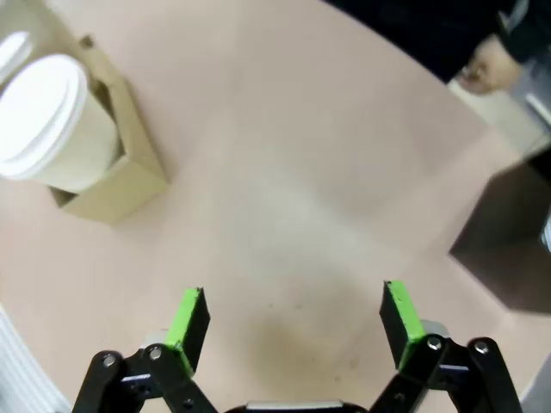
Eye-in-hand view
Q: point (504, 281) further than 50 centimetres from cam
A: no
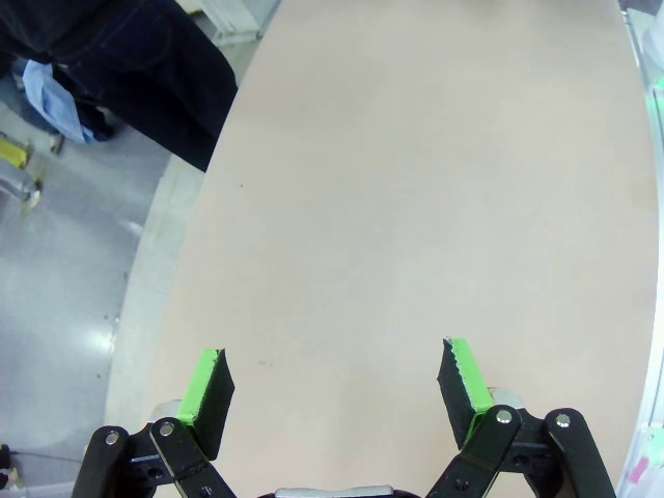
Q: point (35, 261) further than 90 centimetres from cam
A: yes
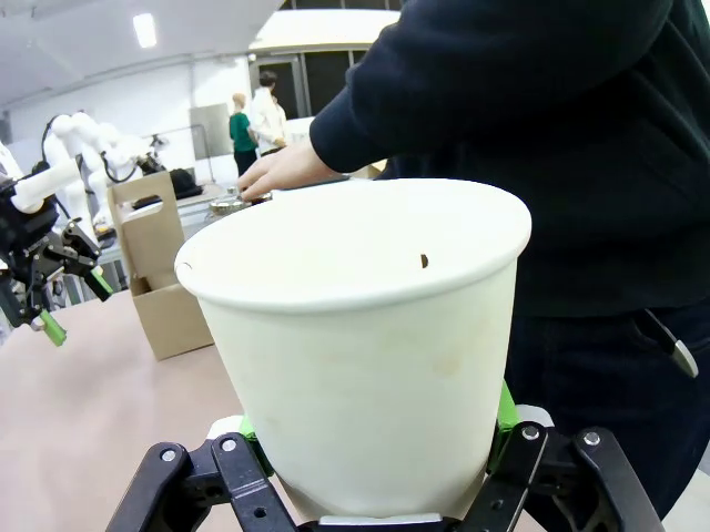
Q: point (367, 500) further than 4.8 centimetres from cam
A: yes
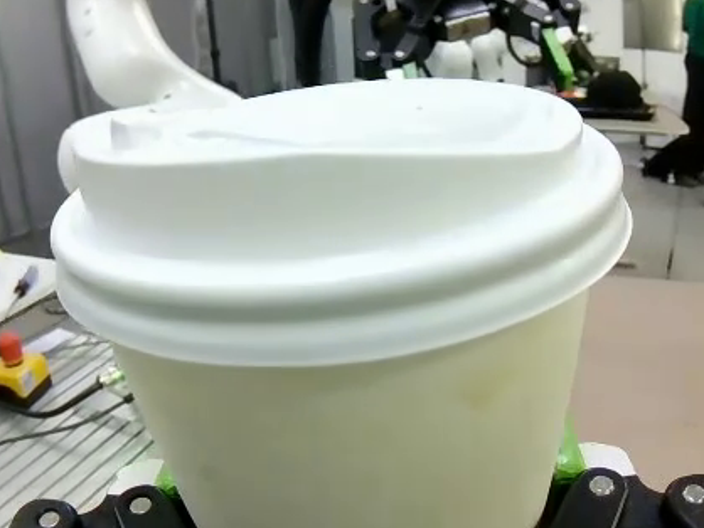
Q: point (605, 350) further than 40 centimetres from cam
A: yes
